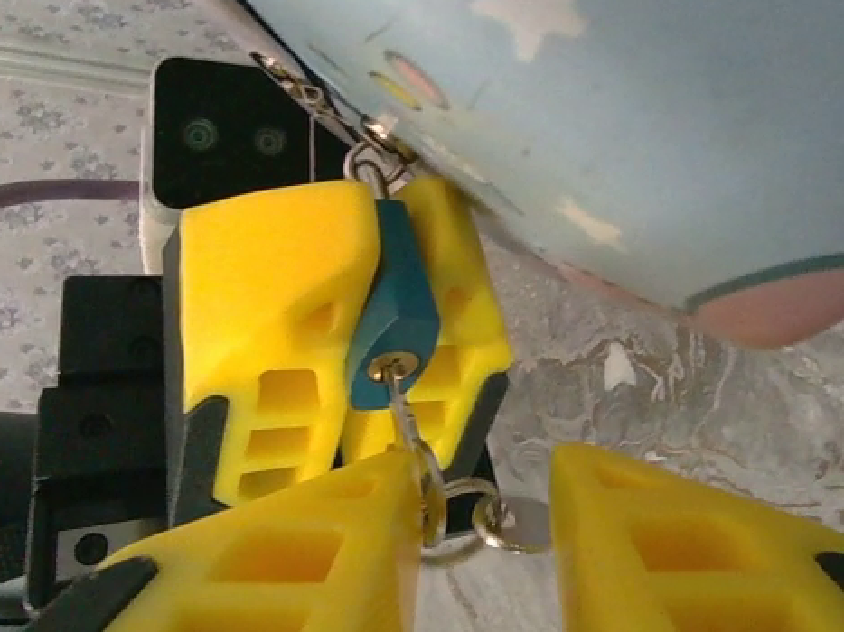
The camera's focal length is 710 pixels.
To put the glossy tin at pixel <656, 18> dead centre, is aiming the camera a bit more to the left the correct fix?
No.

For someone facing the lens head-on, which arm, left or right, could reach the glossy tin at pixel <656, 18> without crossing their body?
Left.

